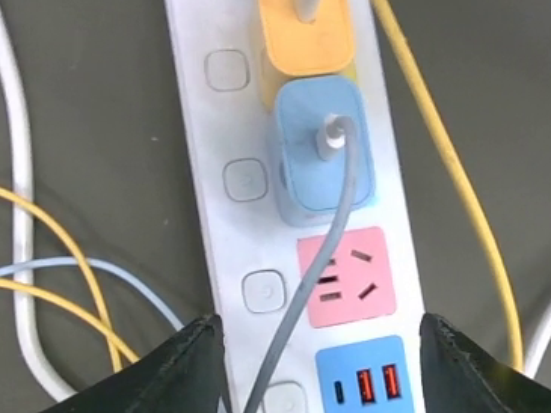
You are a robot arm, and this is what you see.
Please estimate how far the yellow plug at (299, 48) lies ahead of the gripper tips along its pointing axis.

About 81 millimeters.

